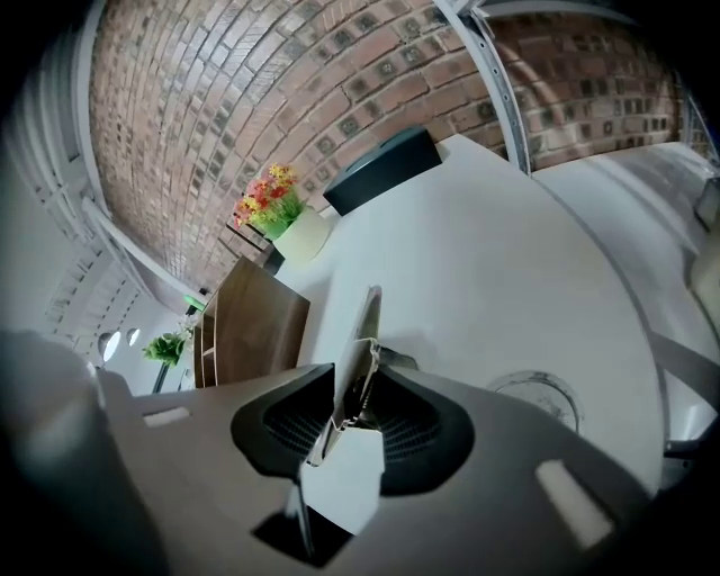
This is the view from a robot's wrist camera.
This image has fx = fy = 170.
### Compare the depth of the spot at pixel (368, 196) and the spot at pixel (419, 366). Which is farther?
the spot at pixel (368, 196)

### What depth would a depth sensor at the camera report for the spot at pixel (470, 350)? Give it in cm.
The spot at pixel (470, 350) sits about 9.3 cm away.

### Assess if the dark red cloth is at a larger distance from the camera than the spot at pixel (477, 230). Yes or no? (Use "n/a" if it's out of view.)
n/a

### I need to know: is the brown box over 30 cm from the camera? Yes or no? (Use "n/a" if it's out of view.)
no

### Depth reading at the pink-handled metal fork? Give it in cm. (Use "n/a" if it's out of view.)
n/a

